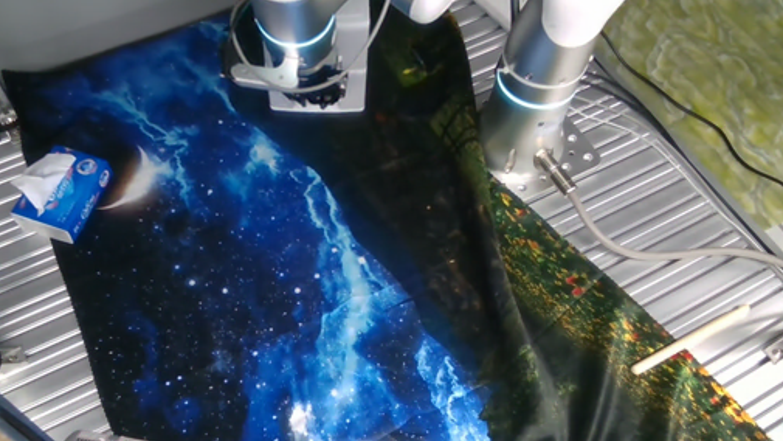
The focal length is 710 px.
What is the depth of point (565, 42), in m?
0.96
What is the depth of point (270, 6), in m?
0.79
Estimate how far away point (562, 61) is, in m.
0.99
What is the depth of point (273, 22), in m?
0.82
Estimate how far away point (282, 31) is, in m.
0.84
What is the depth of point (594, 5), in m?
0.91
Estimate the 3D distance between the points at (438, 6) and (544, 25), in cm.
20.8
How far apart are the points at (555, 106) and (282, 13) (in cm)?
48.0
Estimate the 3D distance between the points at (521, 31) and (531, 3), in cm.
4.5
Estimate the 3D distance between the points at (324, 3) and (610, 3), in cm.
37.4
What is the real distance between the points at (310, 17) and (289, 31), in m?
0.03
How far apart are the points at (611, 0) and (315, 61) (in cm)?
38.5
